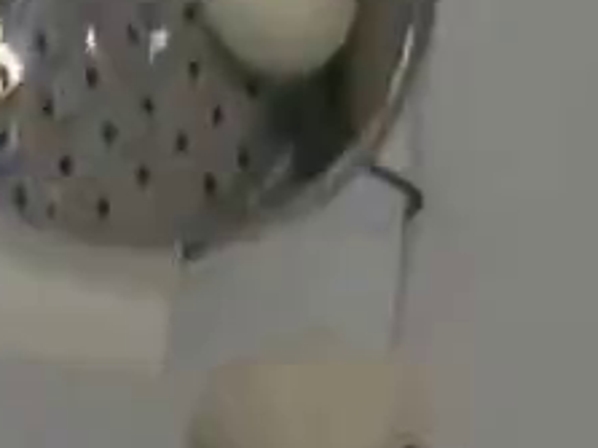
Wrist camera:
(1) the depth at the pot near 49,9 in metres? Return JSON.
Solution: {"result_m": 0.366}
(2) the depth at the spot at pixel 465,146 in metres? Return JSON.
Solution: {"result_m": 0.638}
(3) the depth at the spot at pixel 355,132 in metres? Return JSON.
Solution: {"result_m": 0.370}
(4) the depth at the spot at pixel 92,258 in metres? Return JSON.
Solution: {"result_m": 0.313}
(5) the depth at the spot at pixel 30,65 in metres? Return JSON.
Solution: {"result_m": 0.357}
